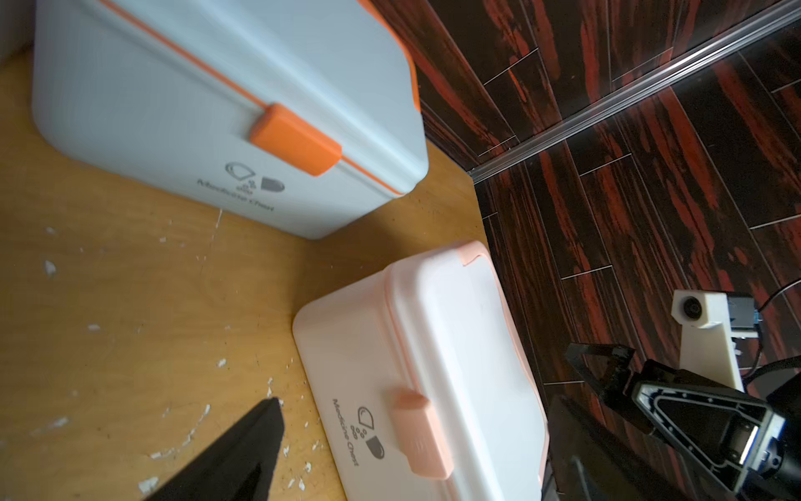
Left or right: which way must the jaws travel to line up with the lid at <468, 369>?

right

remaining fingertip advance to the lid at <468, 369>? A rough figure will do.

8 centimetres

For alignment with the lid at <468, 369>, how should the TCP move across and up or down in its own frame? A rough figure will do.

right: 4 centimetres, then down: 7 centimetres

